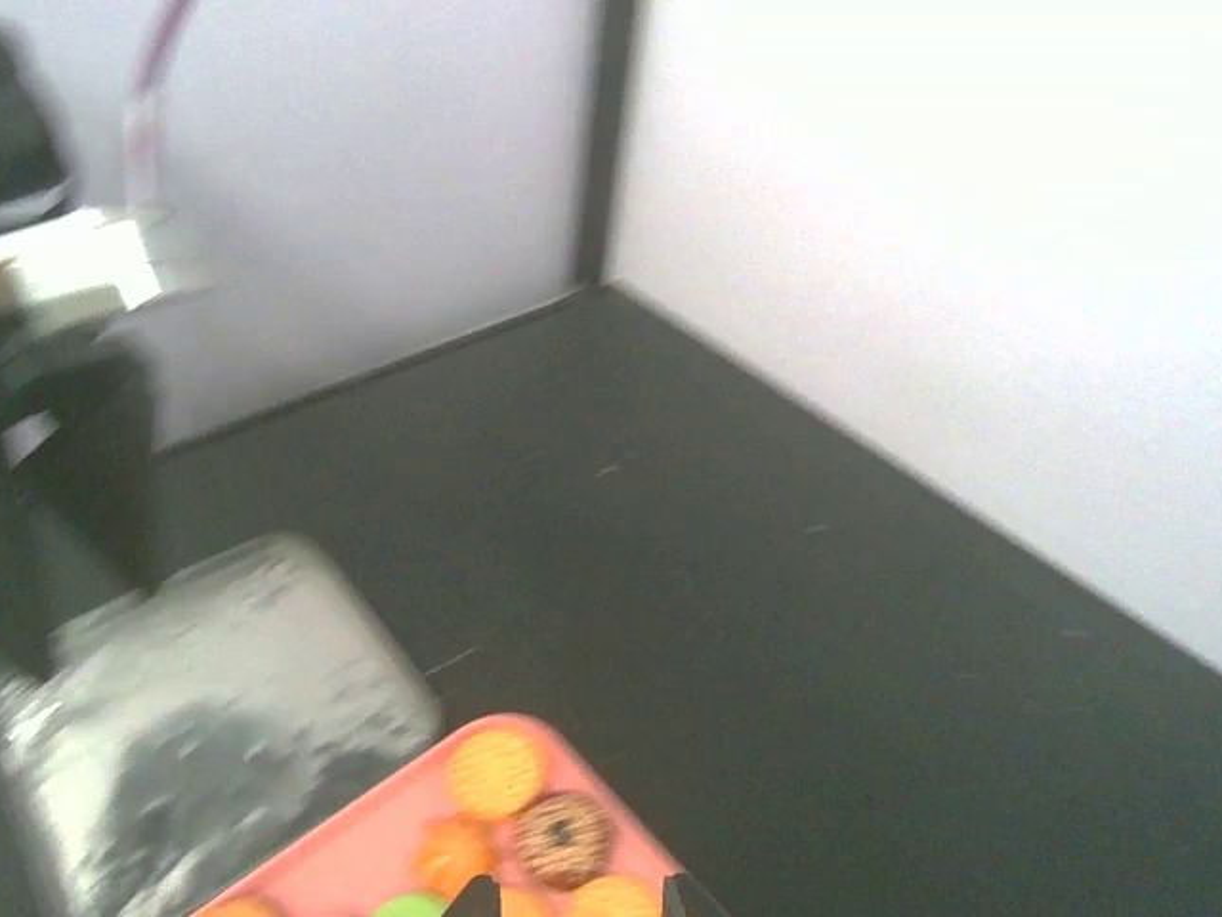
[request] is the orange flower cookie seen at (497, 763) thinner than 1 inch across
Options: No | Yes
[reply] No
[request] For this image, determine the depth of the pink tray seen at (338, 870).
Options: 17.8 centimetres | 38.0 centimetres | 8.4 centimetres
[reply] 38.0 centimetres
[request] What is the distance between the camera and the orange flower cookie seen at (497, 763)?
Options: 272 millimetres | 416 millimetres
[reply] 416 millimetres
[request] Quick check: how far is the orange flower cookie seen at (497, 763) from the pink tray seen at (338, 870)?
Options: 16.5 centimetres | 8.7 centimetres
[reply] 8.7 centimetres
